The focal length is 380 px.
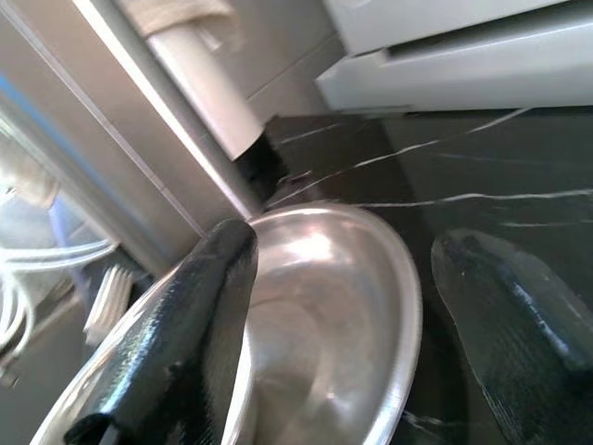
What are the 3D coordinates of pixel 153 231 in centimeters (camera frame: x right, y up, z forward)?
(-10.4, -1.4, 27.5)

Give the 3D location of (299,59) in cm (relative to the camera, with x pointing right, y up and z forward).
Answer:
(0.9, 24.1, 58.9)

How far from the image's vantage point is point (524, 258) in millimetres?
75

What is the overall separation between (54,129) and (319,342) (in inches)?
8.34

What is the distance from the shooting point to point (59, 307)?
0.44 meters

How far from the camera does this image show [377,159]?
0.992 feet

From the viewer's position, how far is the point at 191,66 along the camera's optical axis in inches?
14.49

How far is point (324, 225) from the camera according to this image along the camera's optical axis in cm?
21.1

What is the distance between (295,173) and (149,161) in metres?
0.15

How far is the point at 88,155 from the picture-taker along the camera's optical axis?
24.8 cm

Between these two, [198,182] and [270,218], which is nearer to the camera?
[270,218]

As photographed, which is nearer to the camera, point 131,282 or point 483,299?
point 483,299

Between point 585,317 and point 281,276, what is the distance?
0.17 m

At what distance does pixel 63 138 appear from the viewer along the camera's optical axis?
0.24 m

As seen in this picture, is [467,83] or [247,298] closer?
[247,298]

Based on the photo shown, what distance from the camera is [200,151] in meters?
0.27

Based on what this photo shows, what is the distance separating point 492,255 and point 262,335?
0.15 meters
